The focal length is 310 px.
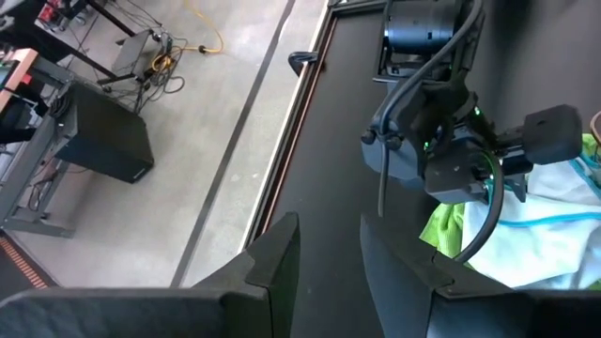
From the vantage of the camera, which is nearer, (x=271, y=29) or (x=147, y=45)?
(x=271, y=29)

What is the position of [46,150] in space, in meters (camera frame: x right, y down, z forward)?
(-1.826, -0.154, 2.139)

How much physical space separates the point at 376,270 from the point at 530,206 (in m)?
0.375

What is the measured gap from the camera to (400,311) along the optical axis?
0.238 feet

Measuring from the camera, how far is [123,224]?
7.118 feet

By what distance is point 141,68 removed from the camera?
111.13 inches

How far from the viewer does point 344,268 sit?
1.632ft

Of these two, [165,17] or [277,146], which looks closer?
[277,146]

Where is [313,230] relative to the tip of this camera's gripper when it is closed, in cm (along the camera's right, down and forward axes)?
(0.8, 8.6, 43.9)

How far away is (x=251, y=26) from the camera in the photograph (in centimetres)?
233.8

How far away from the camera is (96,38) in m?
3.522

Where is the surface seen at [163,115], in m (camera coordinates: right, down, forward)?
(-1.127, -0.463, 2.451)

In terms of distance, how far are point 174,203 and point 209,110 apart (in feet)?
2.306

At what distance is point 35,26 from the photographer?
2.326 meters

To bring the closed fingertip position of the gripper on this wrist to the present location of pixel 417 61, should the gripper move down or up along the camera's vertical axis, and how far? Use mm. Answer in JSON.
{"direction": "up", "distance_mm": 118}

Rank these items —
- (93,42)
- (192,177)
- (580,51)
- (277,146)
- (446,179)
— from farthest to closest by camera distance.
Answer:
1. (93,42)
2. (192,177)
3. (277,146)
4. (580,51)
5. (446,179)

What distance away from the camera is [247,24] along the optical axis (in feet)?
7.791

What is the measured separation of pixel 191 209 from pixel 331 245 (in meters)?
1.583

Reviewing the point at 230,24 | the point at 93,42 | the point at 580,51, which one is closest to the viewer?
the point at 580,51

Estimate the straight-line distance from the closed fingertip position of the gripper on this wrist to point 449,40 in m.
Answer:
0.214

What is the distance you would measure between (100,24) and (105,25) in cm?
17.9

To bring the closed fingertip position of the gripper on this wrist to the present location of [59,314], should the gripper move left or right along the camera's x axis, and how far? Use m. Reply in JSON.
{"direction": "left", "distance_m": 0.039}

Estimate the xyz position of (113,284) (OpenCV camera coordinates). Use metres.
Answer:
(-1.258, 0.746, 1.994)

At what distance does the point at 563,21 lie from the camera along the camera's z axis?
1.549 feet

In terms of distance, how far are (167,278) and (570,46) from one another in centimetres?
198.1

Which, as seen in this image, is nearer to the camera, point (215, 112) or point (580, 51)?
point (580, 51)

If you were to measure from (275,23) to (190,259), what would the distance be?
1726 millimetres
